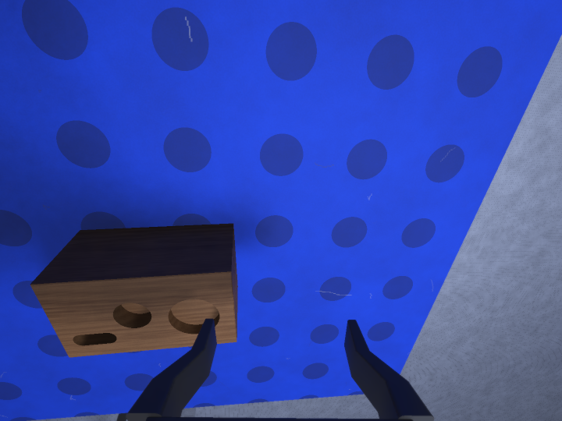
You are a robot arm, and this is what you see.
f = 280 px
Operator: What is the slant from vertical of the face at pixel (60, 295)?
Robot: 90°.
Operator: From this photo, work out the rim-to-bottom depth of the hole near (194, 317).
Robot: 0.7 cm.
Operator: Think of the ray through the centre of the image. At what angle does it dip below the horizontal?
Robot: 60°.
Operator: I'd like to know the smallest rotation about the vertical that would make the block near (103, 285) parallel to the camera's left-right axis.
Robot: 1°.
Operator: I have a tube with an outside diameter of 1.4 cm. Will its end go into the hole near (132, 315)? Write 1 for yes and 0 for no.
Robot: 1
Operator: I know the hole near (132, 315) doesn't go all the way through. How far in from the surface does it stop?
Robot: 1.1 cm.
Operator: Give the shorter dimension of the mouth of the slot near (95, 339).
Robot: 1.0 cm.
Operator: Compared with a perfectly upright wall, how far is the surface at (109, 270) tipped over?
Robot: 0°.
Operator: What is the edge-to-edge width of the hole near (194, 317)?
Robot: 3.1 cm.
